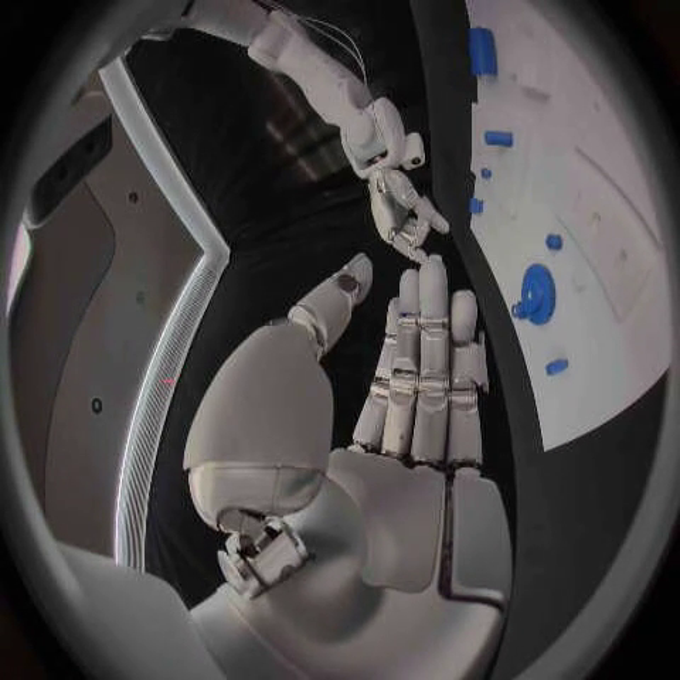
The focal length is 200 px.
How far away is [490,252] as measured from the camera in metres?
0.295

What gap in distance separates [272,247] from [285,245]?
0.125m

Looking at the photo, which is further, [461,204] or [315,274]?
[315,274]

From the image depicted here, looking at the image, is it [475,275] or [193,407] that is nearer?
[475,275]

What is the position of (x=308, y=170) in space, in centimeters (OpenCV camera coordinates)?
(-22.9, -85.9, 105.8)

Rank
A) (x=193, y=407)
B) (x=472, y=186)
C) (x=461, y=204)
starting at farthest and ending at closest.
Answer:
(x=193, y=407), (x=461, y=204), (x=472, y=186)

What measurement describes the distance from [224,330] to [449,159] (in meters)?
1.232

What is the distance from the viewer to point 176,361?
1.040 meters

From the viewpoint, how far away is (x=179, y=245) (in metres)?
1.117

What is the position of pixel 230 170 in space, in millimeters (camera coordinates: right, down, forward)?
(-833, -980, 1073)

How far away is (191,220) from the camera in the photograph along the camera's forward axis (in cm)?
120.2

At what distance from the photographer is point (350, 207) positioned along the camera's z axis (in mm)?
1070

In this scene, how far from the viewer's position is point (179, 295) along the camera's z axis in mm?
1118

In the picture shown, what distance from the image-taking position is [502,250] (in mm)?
249

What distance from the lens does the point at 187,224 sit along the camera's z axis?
1.171m

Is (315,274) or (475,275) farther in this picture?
(315,274)

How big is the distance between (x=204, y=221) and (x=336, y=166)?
46.82 inches

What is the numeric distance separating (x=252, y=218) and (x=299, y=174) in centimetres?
51.9

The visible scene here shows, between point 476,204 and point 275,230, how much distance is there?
1.338 meters

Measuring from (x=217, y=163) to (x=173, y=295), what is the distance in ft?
2.789

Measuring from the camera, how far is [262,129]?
2.762 feet

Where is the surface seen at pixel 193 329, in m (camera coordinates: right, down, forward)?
(-1.111, -0.049, 1.173)

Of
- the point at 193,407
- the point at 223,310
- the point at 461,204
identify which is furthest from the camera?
the point at 223,310
